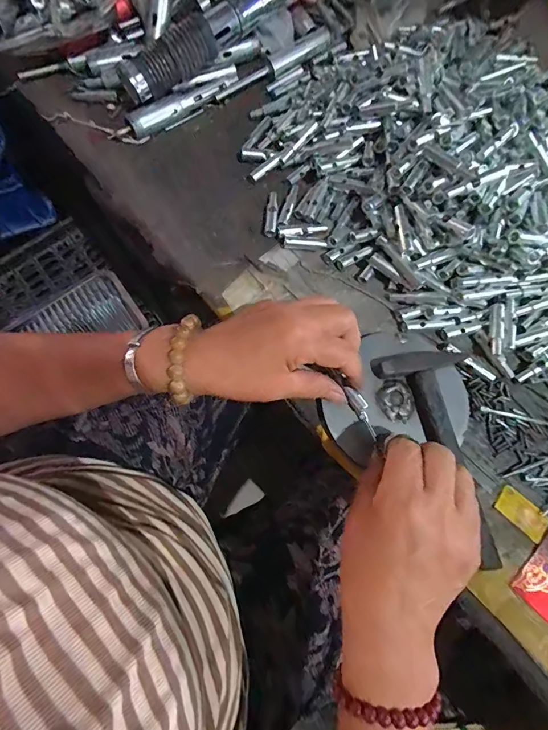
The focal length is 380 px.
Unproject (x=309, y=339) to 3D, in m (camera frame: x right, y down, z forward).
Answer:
(0.026, -0.018, 0.275)

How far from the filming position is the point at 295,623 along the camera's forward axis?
0.369 meters

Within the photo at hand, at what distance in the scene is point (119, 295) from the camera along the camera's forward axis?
0.702 meters

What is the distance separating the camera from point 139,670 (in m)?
0.225

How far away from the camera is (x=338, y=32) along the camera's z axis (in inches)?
17.99

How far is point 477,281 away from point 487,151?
0.393 feet

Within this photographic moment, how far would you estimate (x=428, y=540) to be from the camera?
0.748ft

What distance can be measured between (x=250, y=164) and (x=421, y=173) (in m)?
0.178

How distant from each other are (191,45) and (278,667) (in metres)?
0.628

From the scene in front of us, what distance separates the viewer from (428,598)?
0.229 m

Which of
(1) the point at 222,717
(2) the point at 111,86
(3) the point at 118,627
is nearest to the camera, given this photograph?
(3) the point at 118,627

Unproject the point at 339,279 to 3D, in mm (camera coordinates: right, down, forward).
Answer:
(65, -84, 374)

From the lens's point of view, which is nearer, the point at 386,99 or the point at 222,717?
the point at 222,717

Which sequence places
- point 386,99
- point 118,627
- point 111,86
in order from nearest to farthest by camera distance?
point 118,627
point 386,99
point 111,86

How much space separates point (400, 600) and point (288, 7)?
594mm

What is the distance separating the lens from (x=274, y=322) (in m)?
0.276

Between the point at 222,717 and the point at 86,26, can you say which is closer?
the point at 222,717

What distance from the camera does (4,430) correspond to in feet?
1.052

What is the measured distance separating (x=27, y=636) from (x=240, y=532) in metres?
0.255

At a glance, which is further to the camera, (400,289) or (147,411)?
(147,411)

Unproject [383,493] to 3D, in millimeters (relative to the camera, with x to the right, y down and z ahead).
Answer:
(71, 83, 243)

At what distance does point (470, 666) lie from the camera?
60.2cm

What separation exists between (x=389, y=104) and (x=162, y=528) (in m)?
0.469
